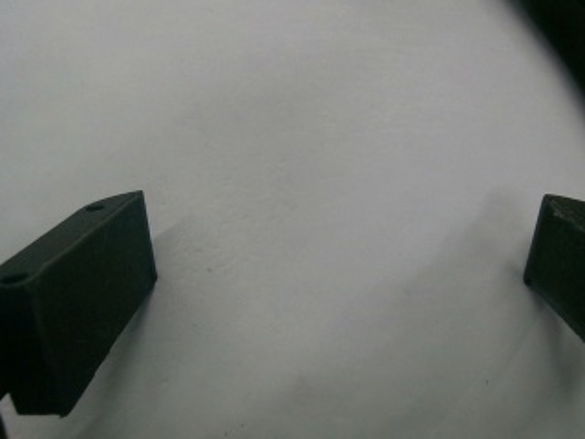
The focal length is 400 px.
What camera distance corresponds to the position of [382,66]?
0.125 metres

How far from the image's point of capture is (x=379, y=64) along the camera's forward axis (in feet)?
0.412

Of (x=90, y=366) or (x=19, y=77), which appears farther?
(x=19, y=77)

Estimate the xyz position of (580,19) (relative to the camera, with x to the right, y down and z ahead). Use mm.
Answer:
(101, -70, 132)

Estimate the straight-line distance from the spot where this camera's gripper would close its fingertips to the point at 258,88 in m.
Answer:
0.051

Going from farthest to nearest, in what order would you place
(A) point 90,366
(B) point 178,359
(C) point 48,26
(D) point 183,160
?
(C) point 48,26 > (D) point 183,160 > (B) point 178,359 > (A) point 90,366

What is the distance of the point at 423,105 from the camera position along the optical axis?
11.9cm

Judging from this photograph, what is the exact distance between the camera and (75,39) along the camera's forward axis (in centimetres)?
13.1

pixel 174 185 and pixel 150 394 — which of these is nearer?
pixel 150 394

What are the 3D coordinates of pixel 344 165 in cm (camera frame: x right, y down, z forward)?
(1.5, -1.5, 11.1)

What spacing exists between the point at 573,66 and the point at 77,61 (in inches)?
6.30

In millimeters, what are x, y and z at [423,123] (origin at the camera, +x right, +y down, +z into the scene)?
(39, -29, 116)

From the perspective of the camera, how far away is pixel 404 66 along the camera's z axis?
12.5 cm

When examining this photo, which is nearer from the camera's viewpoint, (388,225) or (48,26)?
(388,225)

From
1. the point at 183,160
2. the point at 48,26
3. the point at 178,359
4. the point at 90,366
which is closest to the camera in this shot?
the point at 90,366

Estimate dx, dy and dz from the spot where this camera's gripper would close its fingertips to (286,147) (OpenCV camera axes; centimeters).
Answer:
(-1.8, -2.3, 0.3)

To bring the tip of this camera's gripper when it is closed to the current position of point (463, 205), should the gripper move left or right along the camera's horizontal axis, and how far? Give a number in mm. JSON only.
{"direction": "right", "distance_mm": 30}

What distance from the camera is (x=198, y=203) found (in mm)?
107

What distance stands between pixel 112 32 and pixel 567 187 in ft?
0.485

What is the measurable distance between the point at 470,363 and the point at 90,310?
0.262ft

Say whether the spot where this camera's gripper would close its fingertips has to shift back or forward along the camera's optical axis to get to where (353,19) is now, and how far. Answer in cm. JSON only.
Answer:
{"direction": "forward", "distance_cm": 2.3}

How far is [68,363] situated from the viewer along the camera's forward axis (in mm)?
64

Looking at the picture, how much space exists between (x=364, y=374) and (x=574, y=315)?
44mm

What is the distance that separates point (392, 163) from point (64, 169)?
90 millimetres

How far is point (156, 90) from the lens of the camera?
0.122 m

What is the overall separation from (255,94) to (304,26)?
0.107 ft

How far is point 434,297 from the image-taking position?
0.095 metres
